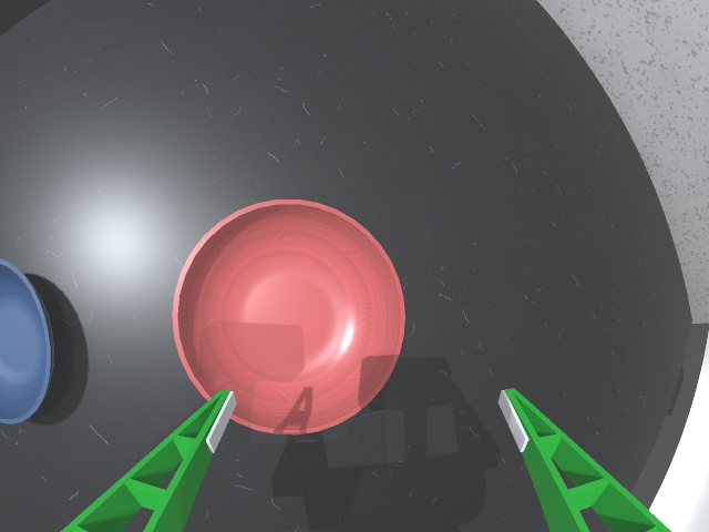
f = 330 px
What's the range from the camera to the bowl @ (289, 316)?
About 205 mm
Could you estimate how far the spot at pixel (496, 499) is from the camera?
About 250 mm
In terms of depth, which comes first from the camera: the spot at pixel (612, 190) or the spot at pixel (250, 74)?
The spot at pixel (250, 74)
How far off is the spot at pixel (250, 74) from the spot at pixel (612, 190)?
About 490 mm
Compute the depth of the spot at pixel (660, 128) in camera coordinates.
About 390 mm
